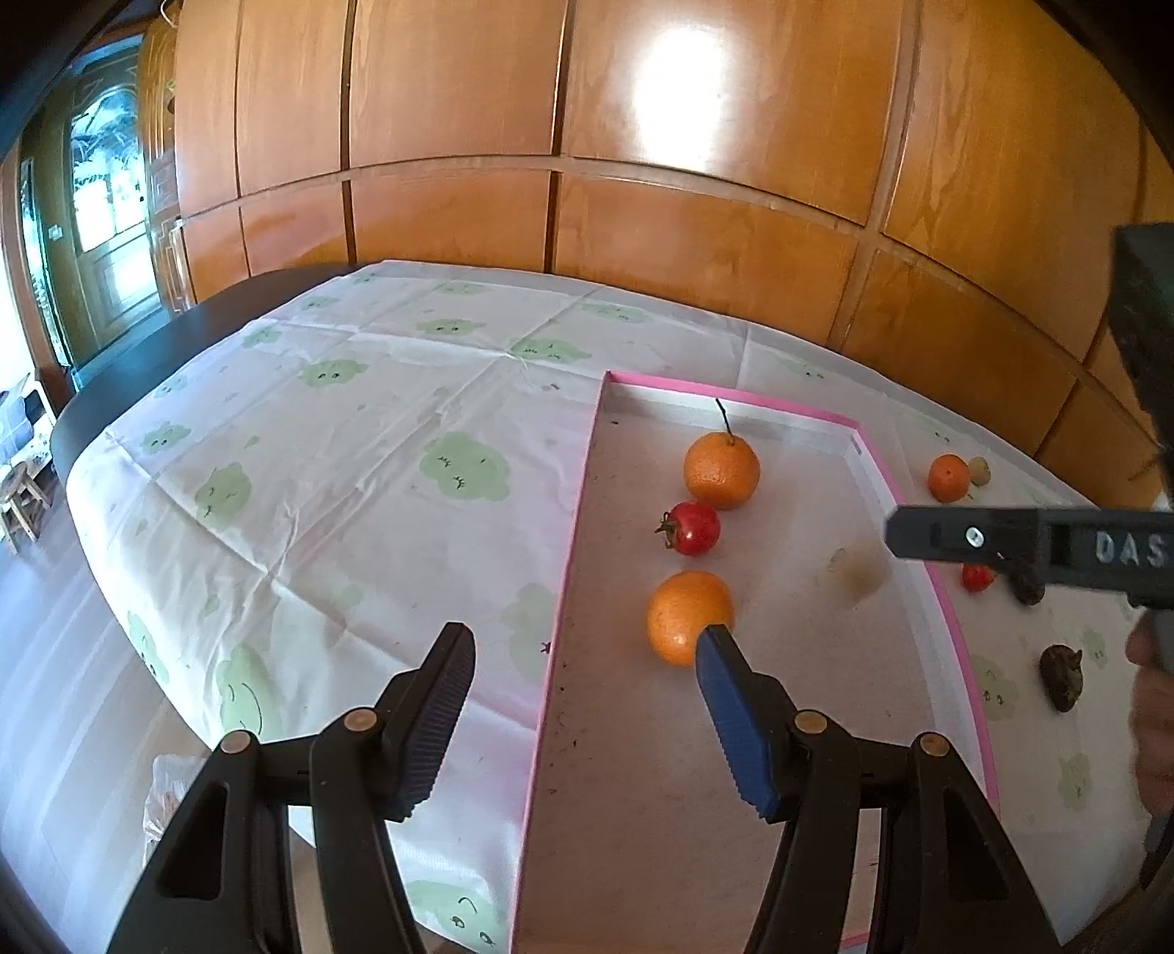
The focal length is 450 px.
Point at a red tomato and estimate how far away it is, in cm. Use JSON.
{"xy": [692, 527], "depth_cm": 19.6}
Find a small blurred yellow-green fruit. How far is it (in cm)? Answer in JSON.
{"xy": [857, 571], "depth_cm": 21.1}
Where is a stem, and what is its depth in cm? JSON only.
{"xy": [726, 420], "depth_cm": 28.3}
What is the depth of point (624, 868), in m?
0.113
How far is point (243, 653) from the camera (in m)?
0.151
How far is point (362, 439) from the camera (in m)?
0.259
